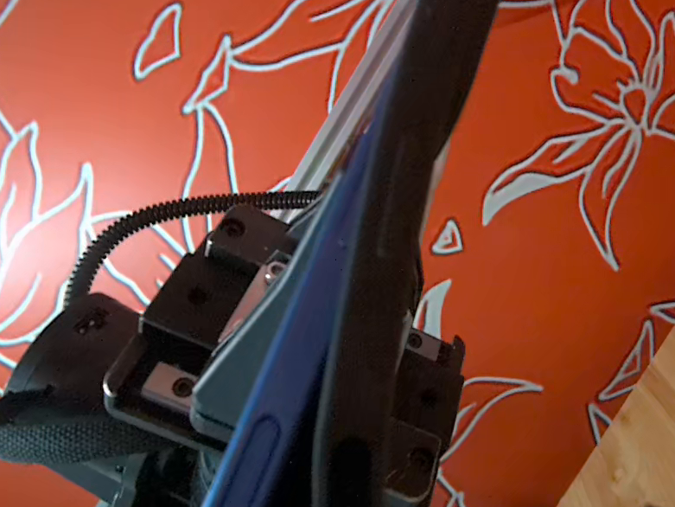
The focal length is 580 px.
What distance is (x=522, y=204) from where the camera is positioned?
2.106 ft

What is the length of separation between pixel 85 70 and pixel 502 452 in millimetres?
615

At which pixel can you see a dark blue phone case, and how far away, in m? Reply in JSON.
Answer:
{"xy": [261, 451], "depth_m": 0.084}

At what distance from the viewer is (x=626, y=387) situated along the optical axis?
0.658m

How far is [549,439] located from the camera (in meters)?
0.684

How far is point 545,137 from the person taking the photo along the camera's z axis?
0.624 m

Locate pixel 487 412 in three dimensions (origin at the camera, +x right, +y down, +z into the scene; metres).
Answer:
(0.183, 0.178, 0.692)

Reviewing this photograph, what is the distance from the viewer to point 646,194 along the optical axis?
61.3cm

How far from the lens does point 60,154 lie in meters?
0.716

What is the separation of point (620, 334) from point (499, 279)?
0.527 feet

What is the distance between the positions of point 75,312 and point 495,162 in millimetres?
477

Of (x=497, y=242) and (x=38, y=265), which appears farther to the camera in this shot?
(x=38, y=265)

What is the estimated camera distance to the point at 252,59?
66.2 cm

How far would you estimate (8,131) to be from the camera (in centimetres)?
72.0

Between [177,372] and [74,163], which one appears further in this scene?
[74,163]

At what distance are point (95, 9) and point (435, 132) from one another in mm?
689

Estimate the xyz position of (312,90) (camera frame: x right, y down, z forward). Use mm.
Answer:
(-22, -169, 657)

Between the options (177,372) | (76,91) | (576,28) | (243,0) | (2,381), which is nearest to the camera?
(177,372)
